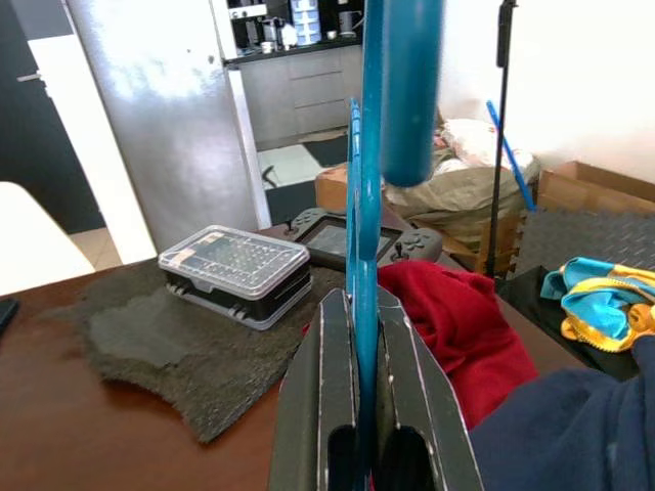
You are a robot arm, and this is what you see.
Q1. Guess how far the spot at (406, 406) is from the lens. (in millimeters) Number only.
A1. 67

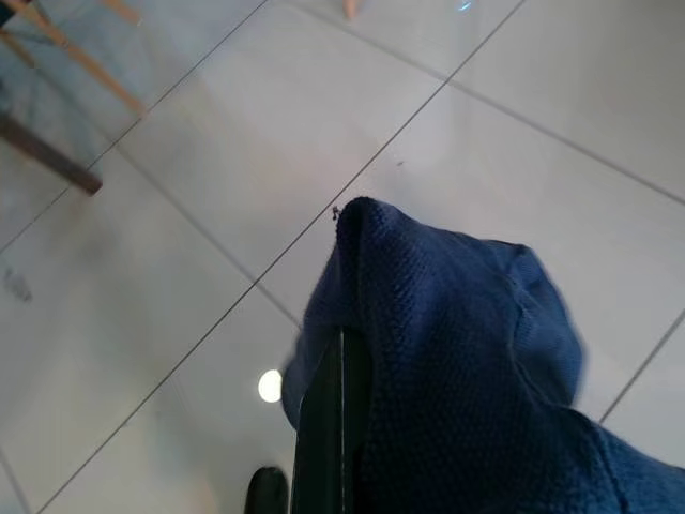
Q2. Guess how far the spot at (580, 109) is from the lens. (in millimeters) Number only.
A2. 855

